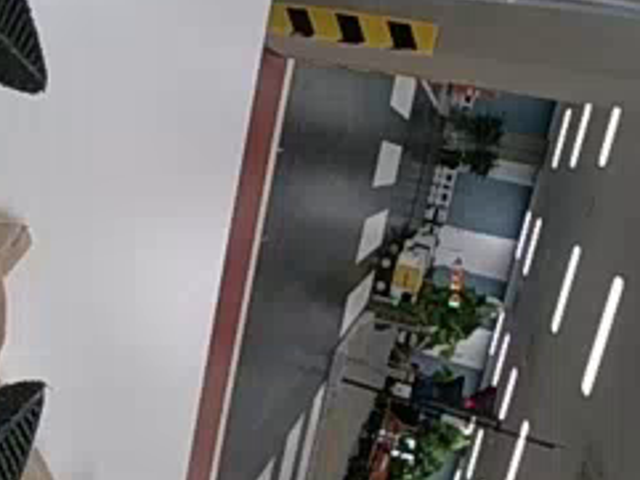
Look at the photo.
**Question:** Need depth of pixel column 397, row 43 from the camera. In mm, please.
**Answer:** 2053

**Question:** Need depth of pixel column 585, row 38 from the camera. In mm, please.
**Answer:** 1890

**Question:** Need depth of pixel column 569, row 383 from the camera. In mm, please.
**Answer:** 6769

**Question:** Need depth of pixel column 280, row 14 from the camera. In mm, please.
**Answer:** 2130

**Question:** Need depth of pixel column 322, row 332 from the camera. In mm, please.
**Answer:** 5807

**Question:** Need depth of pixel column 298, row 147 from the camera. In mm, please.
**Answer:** 3611

